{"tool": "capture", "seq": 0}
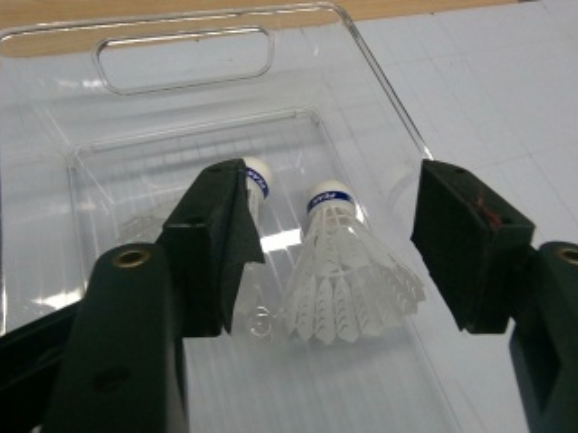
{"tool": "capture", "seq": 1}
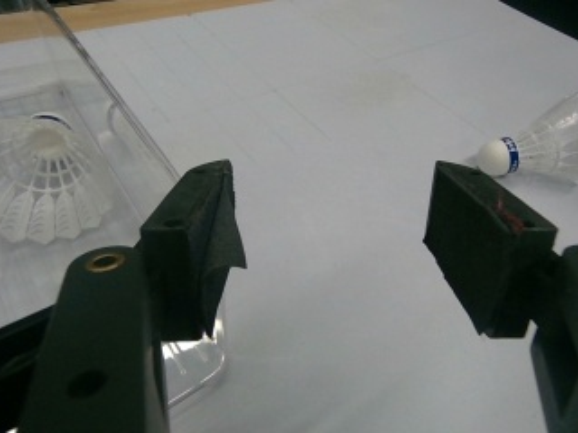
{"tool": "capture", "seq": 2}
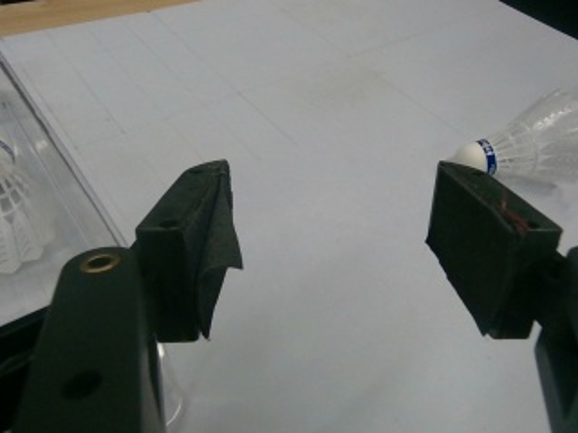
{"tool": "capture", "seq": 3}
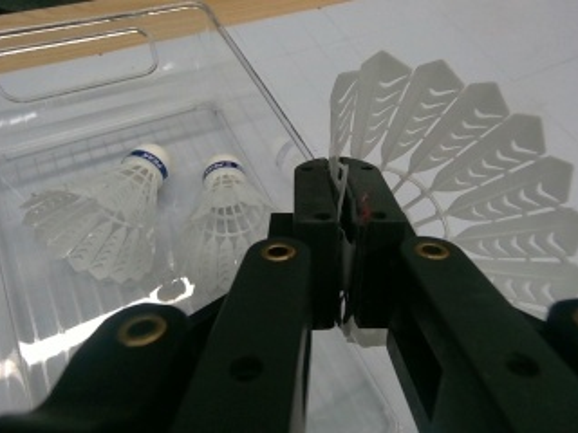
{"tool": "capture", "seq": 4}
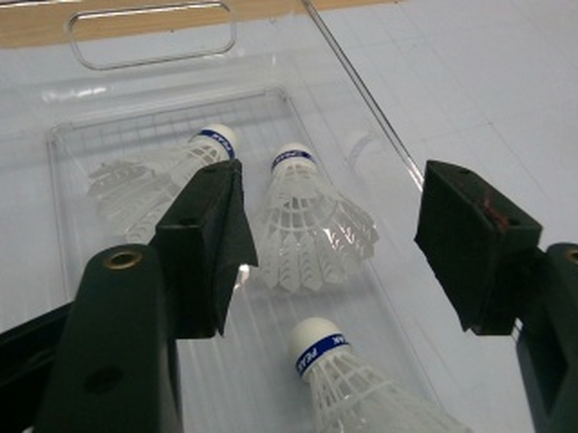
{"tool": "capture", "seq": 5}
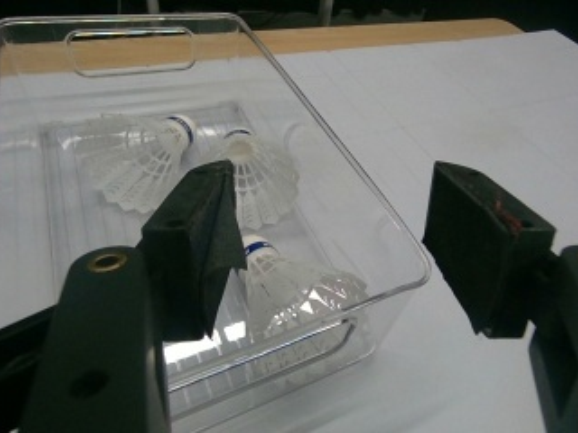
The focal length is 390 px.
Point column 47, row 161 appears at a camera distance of 28 cm.
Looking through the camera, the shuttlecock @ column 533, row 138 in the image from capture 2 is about 24 cm away.
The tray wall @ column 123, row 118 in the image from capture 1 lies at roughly 16 cm from the camera.
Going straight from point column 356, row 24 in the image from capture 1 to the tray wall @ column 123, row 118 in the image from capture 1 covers 34 cm.
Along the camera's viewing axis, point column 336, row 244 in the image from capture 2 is 22 cm out.
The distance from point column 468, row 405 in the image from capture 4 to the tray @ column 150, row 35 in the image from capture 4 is 31 cm.
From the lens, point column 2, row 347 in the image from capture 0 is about 7 cm away.
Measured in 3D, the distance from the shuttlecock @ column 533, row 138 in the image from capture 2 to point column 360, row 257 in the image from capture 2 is 14 cm.
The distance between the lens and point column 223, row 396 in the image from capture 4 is 18 cm.
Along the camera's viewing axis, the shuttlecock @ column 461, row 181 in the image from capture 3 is 15 cm out.
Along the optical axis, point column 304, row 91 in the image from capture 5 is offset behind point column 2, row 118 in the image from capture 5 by 18 cm.
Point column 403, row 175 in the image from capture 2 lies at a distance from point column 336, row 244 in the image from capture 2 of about 8 cm.
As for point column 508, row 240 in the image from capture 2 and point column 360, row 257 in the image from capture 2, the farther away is point column 360, row 257 in the image from capture 2.
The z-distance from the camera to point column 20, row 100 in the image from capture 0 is 24 cm.
